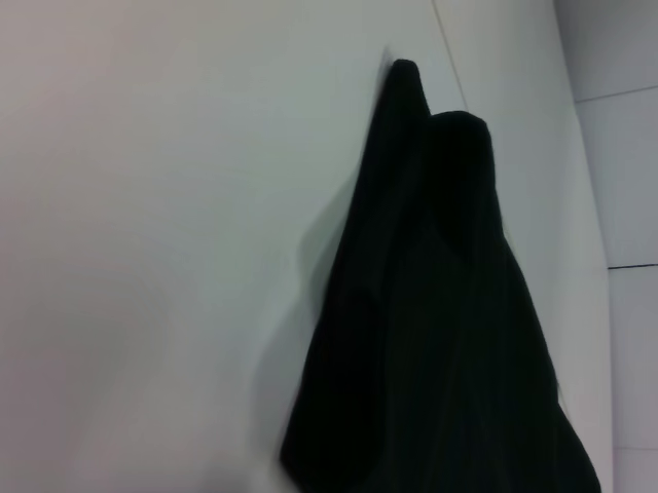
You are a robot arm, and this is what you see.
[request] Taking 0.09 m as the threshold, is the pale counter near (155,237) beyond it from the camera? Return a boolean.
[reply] True
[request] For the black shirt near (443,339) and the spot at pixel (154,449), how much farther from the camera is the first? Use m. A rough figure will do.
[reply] 0.15
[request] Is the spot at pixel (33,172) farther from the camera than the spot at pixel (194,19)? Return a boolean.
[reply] False
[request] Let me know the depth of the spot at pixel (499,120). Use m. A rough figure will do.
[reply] 0.53
